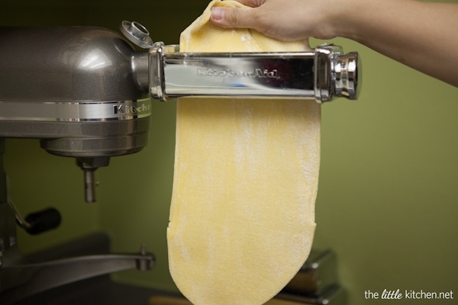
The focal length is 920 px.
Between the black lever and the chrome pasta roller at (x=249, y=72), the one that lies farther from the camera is the black lever.
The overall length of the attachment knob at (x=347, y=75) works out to 1.6 in.
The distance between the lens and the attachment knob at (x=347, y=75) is 33.3 in.
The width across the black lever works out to 1.1 in.
